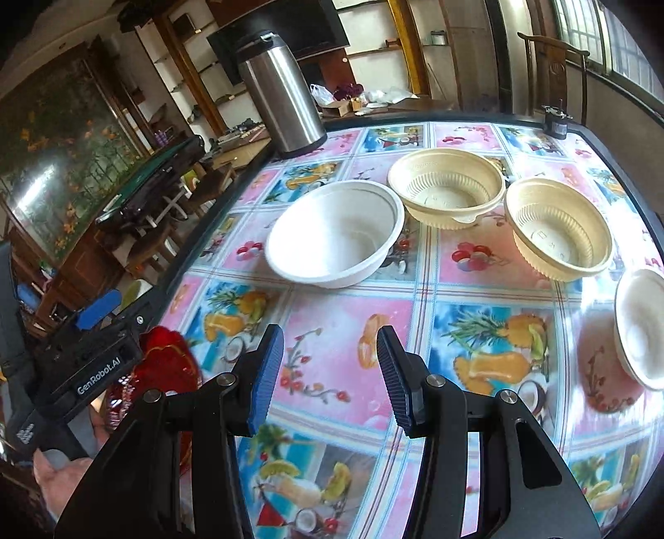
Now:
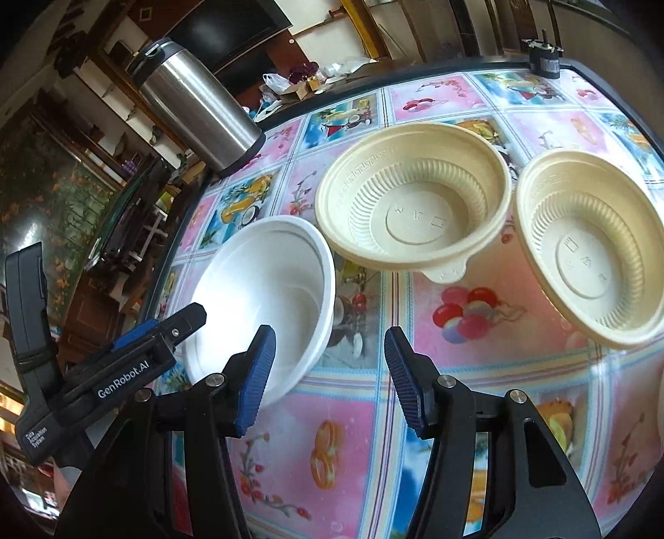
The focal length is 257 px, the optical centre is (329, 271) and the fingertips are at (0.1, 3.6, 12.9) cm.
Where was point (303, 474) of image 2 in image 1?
[349, 357]
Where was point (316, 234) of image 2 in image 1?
[392, 192]
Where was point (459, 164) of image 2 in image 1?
[476, 179]
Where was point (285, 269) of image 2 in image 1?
[353, 219]
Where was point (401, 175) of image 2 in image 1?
[437, 179]
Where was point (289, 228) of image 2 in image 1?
[369, 188]
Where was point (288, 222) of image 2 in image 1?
[369, 184]
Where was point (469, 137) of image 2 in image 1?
[486, 163]
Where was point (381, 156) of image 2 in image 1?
[427, 165]
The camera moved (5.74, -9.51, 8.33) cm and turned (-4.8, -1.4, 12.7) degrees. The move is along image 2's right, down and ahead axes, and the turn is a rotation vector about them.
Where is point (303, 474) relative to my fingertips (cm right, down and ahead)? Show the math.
Same point in image 1: (349, 357)
Lens distortion: too large to triangulate
Depth by eye ≈ 14.3 cm
Right of the camera ≈ -1.9 cm
Down from the camera ≈ 14.8 cm
Offset = (right, down, depth) - fingertips = (-1.9, 14.8, 14.3) - (0.1, 3.6, 12.9) = (-2.0, 11.2, 1.4) cm
Would closing now pinch that exact spot? no
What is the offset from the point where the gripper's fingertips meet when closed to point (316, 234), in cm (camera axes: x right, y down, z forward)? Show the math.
Same point in image 1: (392, 192)
Lens distortion: too large to triangulate
Depth by eye ≈ 16.5 cm
Right of the camera = (x - centre x) × depth / focal length = (316 - 329) × 16.5 / 257 = -0.8 cm
Down from the camera = (y - centre y) × depth / focal length = (234 - 271) × 16.5 / 257 = -2.4 cm
Offset = (right, down, depth) - fingertips = (-0.8, -2.4, 16.5) - (0.1, 3.6, 12.9) = (-0.9, -6.0, 3.6) cm
Would closing now pinch that exact spot? no
